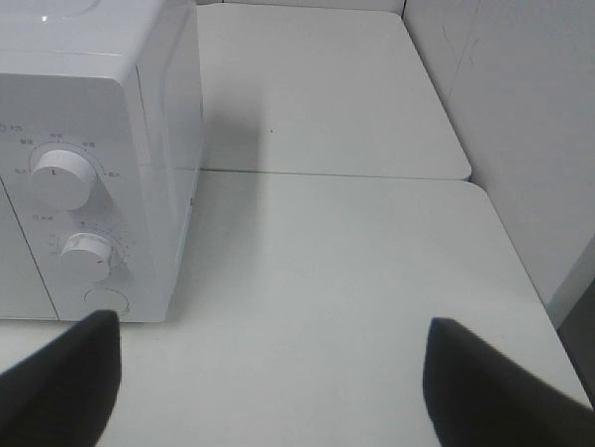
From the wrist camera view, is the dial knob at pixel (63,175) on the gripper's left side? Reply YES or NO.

YES

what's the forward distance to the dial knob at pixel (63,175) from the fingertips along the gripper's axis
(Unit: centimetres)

about 20.1 cm

